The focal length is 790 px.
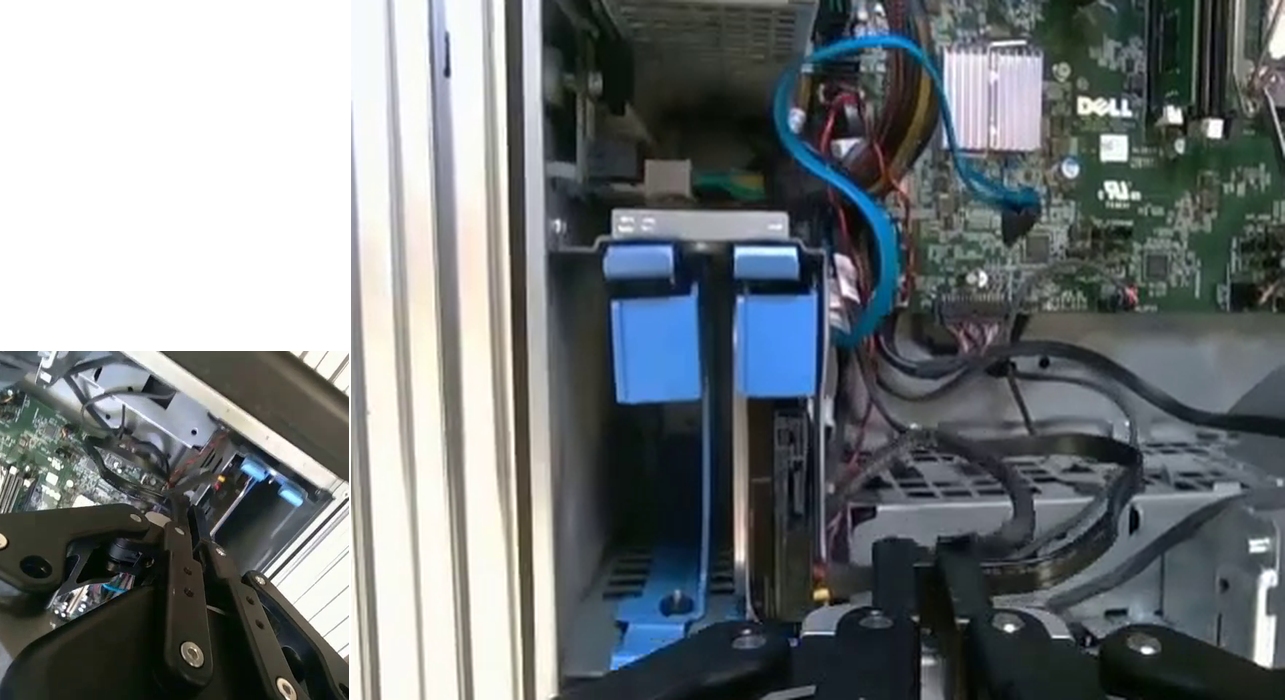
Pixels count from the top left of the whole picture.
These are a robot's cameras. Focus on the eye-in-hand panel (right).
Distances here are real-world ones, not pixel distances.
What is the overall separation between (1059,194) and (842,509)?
0.176 meters

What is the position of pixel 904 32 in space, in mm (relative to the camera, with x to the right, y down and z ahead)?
(29, -107, 263)

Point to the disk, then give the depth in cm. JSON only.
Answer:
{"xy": [789, 499], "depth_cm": 21.4}

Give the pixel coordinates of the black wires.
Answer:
[1019, 483]

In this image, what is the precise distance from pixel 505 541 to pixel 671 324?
0.659 ft

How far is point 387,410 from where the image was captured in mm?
340

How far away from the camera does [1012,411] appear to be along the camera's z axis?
14.34 inches

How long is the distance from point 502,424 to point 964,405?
0.671ft

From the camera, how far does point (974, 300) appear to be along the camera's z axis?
34.4 cm

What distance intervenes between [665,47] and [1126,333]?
0.825 feet

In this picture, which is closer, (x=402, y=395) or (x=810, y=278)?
(x=810, y=278)

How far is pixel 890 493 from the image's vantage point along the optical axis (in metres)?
0.283

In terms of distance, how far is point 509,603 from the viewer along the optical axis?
13.96 inches

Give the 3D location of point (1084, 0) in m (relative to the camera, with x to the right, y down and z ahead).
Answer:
(0.106, -0.139, 0.306)

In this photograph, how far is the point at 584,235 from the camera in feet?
0.702

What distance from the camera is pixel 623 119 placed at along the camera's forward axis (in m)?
0.232

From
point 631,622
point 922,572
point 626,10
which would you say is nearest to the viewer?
point 922,572

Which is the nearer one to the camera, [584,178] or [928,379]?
[584,178]

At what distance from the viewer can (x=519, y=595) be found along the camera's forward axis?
1.157 feet
